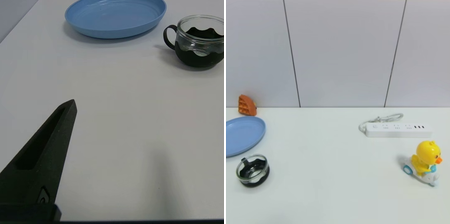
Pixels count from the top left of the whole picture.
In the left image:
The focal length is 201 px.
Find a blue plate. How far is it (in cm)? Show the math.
Position in the image: (115, 16)
Edge pixels: (65, 19), (161, 19)
Apparent size = 161 - 65 = 96 px
Actual size: about 18.8 cm
Depth = focal length * actual size / apparent size = 201 * 18.8 / 96 = 39.4 cm
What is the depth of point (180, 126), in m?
0.225
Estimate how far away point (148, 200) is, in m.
0.171
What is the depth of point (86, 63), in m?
0.322
